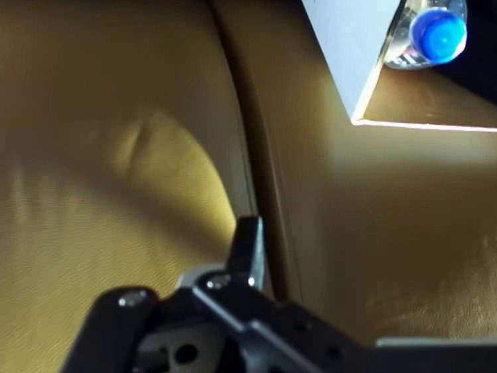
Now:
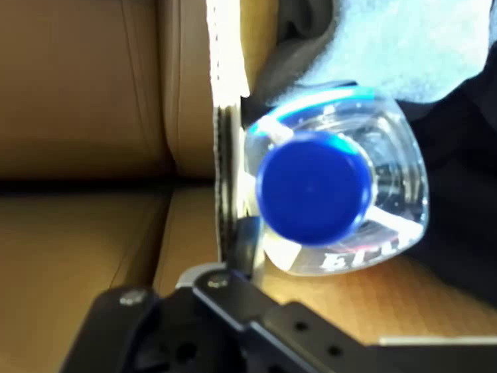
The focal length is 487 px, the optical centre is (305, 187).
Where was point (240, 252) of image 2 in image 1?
on the gripper
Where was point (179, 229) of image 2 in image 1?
[236, 28]
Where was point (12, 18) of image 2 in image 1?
out of view
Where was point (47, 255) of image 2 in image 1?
[163, 39]
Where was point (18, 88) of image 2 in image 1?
out of view
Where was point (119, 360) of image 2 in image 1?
on the gripper
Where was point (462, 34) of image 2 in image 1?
out of view
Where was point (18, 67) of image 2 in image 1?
out of view
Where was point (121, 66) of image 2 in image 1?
out of view
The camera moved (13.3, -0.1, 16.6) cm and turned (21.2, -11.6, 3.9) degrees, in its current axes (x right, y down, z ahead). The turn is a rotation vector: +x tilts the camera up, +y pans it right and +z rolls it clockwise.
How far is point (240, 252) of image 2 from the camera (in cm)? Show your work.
In image 1: it moves with the camera, so can't triangulate
Depth by eye ≈ 13.2 cm
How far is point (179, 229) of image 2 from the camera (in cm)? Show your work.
In image 1: (236, 28)
Lens distortion: small
Without the rotation = (236, 28) rotated by (-21.2, 11.6, -3.9) degrees = (333, 216)
Shift in x = 333 − 179 = 154 px
Pixels from centre = 333 − 305 = 28 px
Depth = (focal length × move right − pixels from centre × move ahead) / shift = (487 × 13.3 − 28 × 16.6) / 154 = (6477.1 − 464.8) / 154 = 6012.3 / 154 = 39.0 cm
